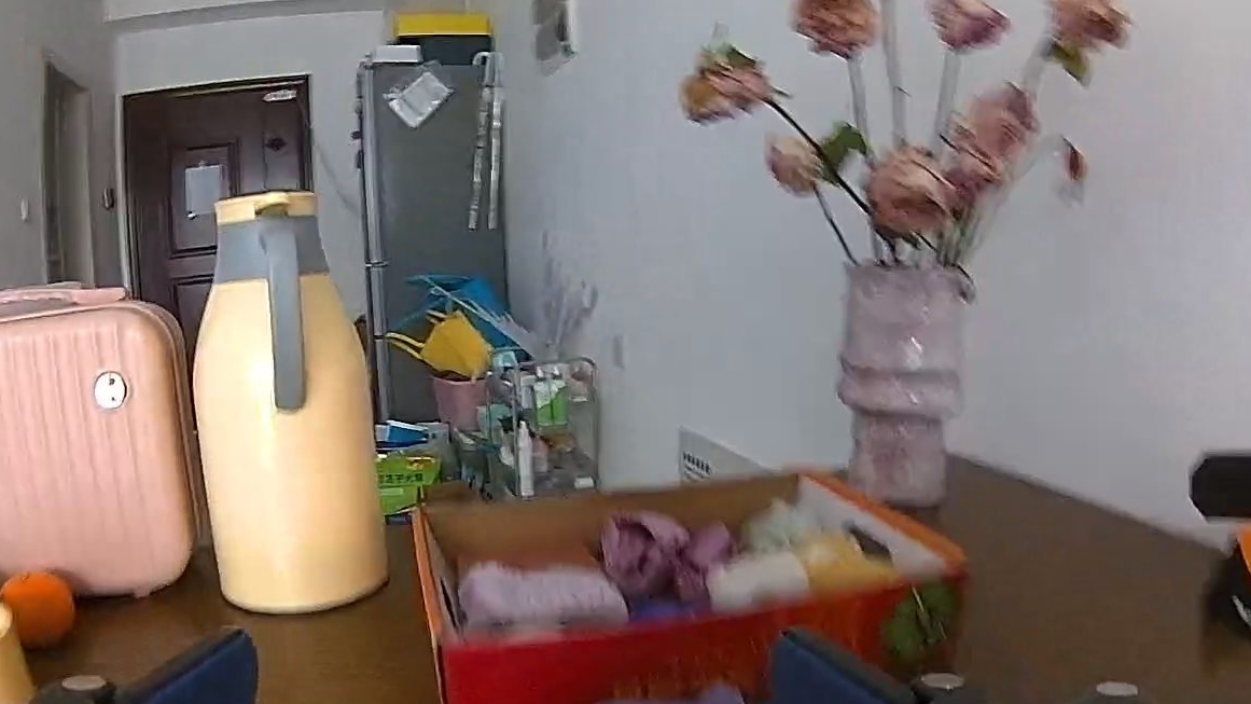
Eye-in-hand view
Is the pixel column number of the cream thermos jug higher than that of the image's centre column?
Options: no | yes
no

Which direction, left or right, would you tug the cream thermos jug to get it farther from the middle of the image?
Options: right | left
left

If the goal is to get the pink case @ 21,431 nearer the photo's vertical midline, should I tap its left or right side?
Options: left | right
left

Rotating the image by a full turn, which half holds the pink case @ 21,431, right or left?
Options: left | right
left

